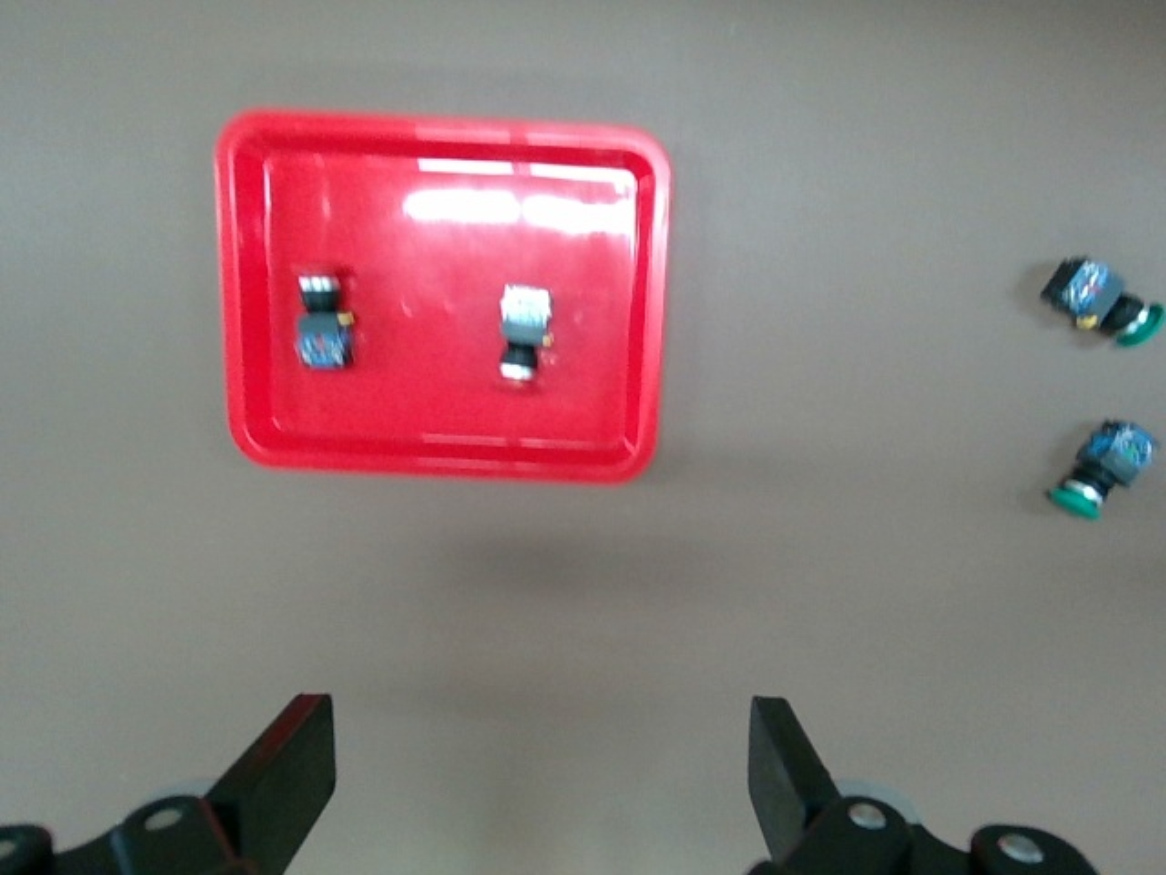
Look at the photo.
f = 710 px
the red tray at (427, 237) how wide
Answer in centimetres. The true width of the red tray at (427, 237) is 33.0 centimetres.
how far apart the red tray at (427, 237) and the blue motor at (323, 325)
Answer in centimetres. The 3D distance between the red tray at (427, 237) and the blue motor at (323, 325) comes to 10.3 centimetres.
